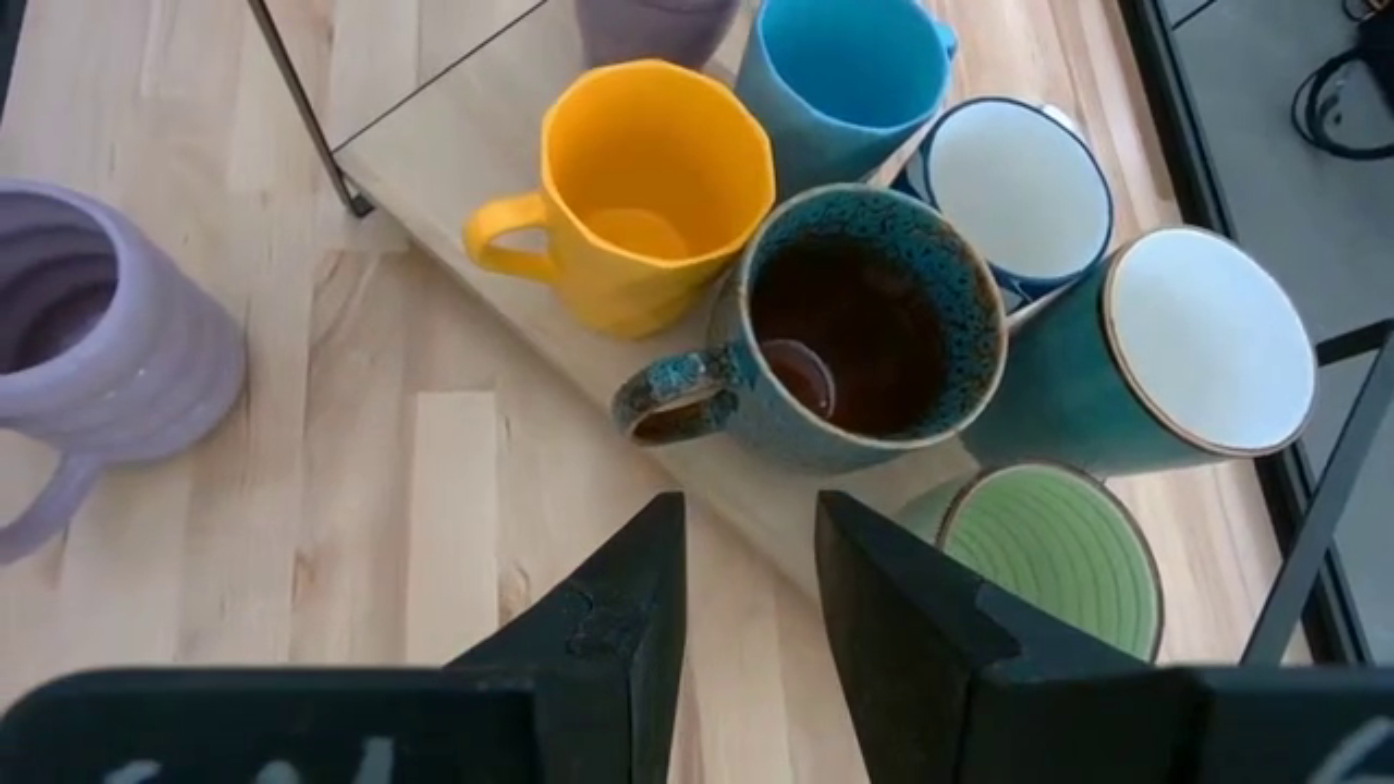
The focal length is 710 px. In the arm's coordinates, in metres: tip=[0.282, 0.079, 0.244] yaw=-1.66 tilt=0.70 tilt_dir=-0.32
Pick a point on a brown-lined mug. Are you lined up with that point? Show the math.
Brown-lined mug: pixel (874, 327)
Going straight down, the gripper lands at: (612, 591)
Offset right in the picture ≈ 0.102 m
Offset up in the picture ≈ 0.109 m
Picture right, in the arm's axes = (cos(yaw), sin(yaw)) = (cos(-1.66), sin(-1.66)) = (-0.089, -0.996)
Picture up, in the arm's axes = (-sin(yaw), cos(yaw)) = (0.996, -0.089)
Move = offset right * picture right + offset up * picture up = 0.102 * (-0.089, -0.996) + 0.109 * (0.996, -0.089) = (0.099, -0.111) m
Goal = tip + move = (0.282, 0.079) + (0.099, -0.111) = (0.381, -0.032) m
Length of the move = sqrt(0.099^2 + (-0.111)^2) = 0.149 m
Lined up (within 0.02 m)? 0.149 >= 0.02, so no
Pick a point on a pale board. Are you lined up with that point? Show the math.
Pale board: pixel (436, 162)
Going straight down, the gripper lands at: (612, 591)
Offset right in the picture ≈ -0.100 m
Offset up in the picture ≈ 0.202 m
Picture right, in the arm's axes = (cos(yaw), sin(yaw)) = (cos(-1.66), sin(-1.66)) = (-0.089, -0.996)
Picture up, in the arm's axes = (-sin(yaw), cos(yaw)) = (0.996, -0.089)
Move = offset right * picture right + offset up * picture up = -0.100 * (-0.089, -0.996) + 0.202 * (0.996, -0.089) = (0.210, 0.082) m
Goal = tip + move = (0.282, 0.079) + (0.210, 0.082) = (0.492, 0.161) m
Length of the move = sqrt(0.210^2 + 0.082^2) = 0.225 m
Lined up (within 0.02 m)? 0.225 >= 0.02, so no
